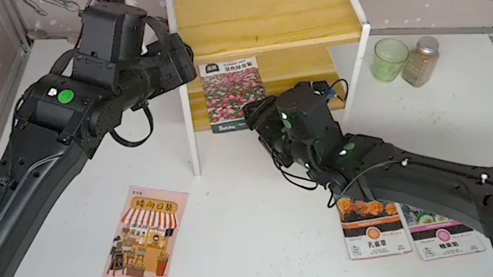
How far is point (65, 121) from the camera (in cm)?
47.9
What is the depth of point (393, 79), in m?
1.142
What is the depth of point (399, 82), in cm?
114.1
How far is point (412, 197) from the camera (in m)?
0.585
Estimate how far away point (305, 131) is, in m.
0.698
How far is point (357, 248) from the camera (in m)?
0.893
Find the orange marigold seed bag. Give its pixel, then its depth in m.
(372, 228), 0.921 m
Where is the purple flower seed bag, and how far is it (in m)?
(441, 238), 0.901 m
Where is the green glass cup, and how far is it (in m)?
(390, 54), 1.139 m
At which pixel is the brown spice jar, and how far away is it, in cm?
(420, 63), 107.3 cm
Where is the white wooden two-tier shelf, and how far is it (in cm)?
(305, 20), 79.2 cm
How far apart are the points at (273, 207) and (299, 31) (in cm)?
35.8
